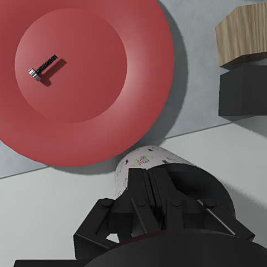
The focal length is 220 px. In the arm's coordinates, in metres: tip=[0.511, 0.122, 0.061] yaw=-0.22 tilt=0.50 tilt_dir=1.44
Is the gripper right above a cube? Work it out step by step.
Cube: at (252, 91)
Spot straight below the gripper: (142, 173)
Gap right in the picture ≈ 0.101 m
Gap up in the picture ≈ 0.058 m
Picture right, in the arm's axes = (cos(yaw), sin(yaw)) = (cos(-0.22), sin(-0.22)) = (0.976, -0.218)
Picture up, in the arm's axes = (-sin(yaw), cos(yaw)) = (0.218, 0.976)
Move = gap right * picture right + gap up * picture up = 0.101 * (0.976, -0.218) + 0.058 * (0.218, 0.976) = (0.111, 0.035) m
New position = tip + move = (0.511, 0.122) + (0.111, 0.035) = (0.622, 0.157) m
Distance to move = sqrt(0.111^2 + 0.035^2) = 0.116 m
Lined up (within 0.02 m)? 0.116 >= 0.02, so no
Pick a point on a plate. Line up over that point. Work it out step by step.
Plate: at (80, 86)
Spot straight below the gripper: (142, 173)
Gap right in the picture ≈ -0.053 m
Gap up in the picture ≈ 0.068 m
Picture right, in the arm's axes = (cos(yaw), sin(yaw)) = (cos(-0.22), sin(-0.22)) = (0.976, -0.218)
Picture up, in the arm's axes = (-sin(yaw), cos(yaw)) = (0.218, 0.976)
Move = gap right * picture right + gap up * picture up = -0.053 * (0.976, -0.218) + 0.068 * (0.218, 0.976) = (-0.037, 0.078) m
New position = tip + move = (0.511, 0.122) + (-0.037, 0.078) = (0.474, 0.200) m
Distance to move = sqrt((-0.037)^2 + 0.078^2) = 0.086 m
Already lined up (within 0.02 m)? 0.086 >= 0.02, so no
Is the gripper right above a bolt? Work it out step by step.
Bolt: at (42, 68)
Spot straight below the gripper: (142, 173)
Gap right in the picture ≈ -0.091 m
Gap up in the picture ≈ 0.085 m
Picture right, in the arm's axes = (cos(yaw), sin(yaw)) = (cos(-0.22), sin(-0.22)) = (0.976, -0.218)
Picture up, in the arm's axes = (-sin(yaw), cos(yaw)) = (0.218, 0.976)
Move = gap right * picture right + gap up * picture up = -0.091 * (0.976, -0.218) + 0.085 * (0.218, 0.976) = (-0.070, 0.103) m
New position = tip + move = (0.511, 0.122) + (-0.070, 0.103) = (0.441, 0.225) m
Distance to move = sqrt((-0.070)^2 + 0.103^2) = 0.125 m
Lined up (within 0.02 m)? 0.125 >= 0.02, so no
